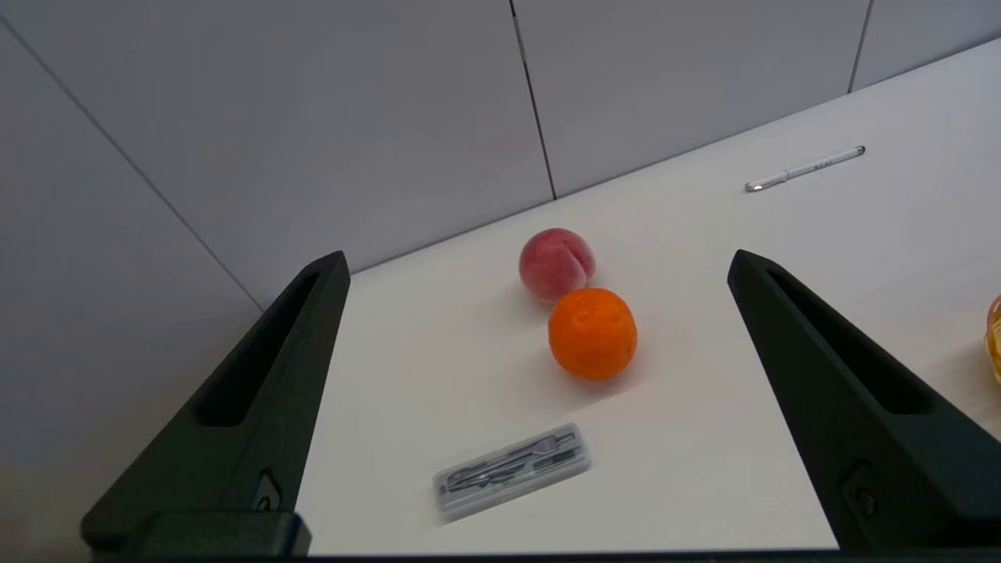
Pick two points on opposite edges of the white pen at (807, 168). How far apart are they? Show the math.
True span ≈ 14.5 cm
Edges: (744, 190), (866, 149)
Span in the image = √((866 − 744)² + (190 − 149)²) = 129 px
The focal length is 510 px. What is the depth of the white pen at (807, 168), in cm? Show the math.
Distance from the camera = focal length × true span ÷ span in the image = 510 × 14.5 ÷ 129 = 57.3 cm
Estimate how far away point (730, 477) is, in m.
0.365
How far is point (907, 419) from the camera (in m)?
0.072
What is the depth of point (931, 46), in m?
0.628
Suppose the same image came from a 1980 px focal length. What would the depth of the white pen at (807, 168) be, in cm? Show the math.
Distance from the camera = focal length × true span ÷ span in the image = 1980 × 14.5 ÷ 129 = 222.6 cm
